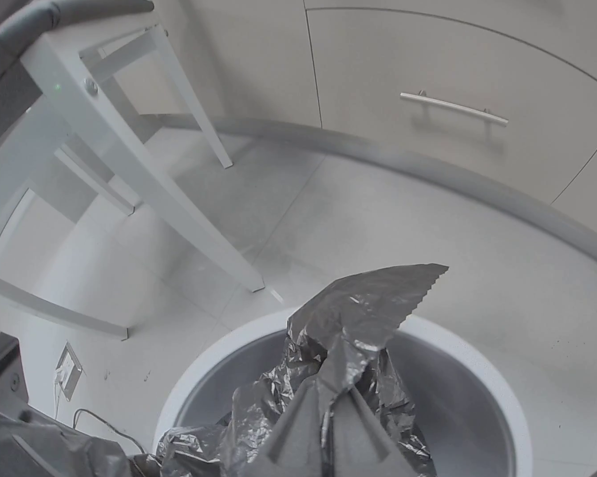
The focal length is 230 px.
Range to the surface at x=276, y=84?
15.8 inches
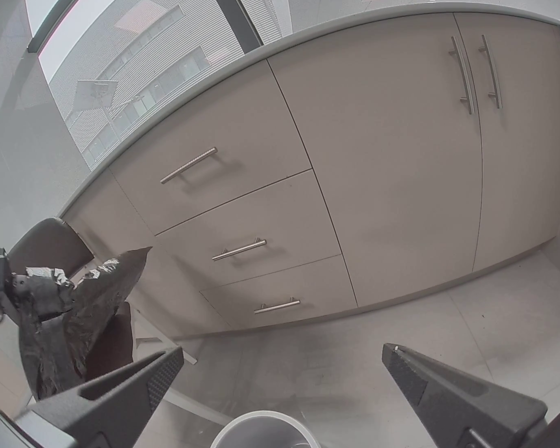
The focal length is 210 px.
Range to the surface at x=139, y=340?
39.7 inches
